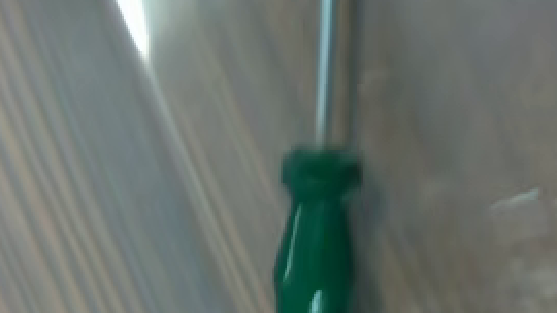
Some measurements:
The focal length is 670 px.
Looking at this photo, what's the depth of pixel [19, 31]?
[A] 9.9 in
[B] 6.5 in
[B]
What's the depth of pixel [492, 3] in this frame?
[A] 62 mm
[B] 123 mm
[B]
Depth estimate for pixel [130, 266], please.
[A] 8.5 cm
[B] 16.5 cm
[B]
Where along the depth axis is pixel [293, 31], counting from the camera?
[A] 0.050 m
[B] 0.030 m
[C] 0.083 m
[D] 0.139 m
[D]
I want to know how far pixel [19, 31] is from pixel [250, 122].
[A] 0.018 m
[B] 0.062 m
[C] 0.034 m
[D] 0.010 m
[B]
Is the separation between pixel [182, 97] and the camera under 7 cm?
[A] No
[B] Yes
[A]
